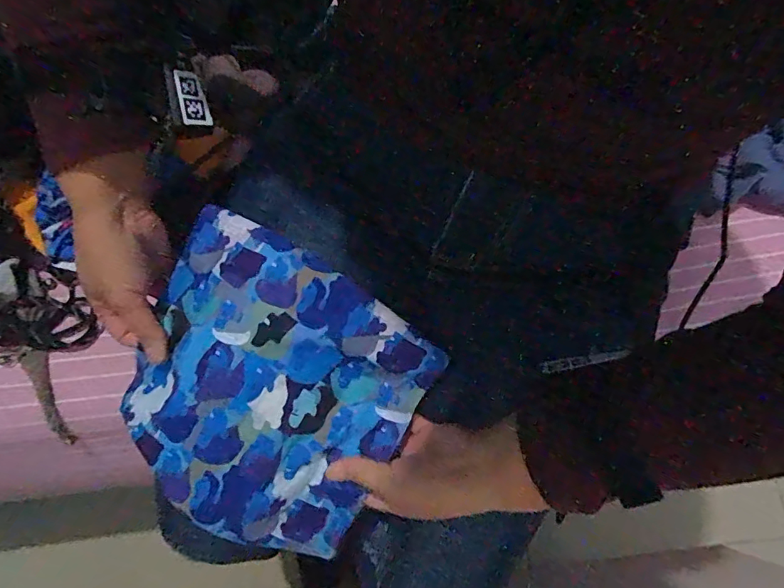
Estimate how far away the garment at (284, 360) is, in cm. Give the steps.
Edges: (335, 270), (195, 525)
Real span: about 23.4 cm
Apparent span = sqrt((335 - 195)^2 + (525 - 270)^2) = 291 px
Focal length: about 460 px
Distance from the camera = focal length * real span / apparent span = 460 * 23.4 / 291 = 37.0 cm
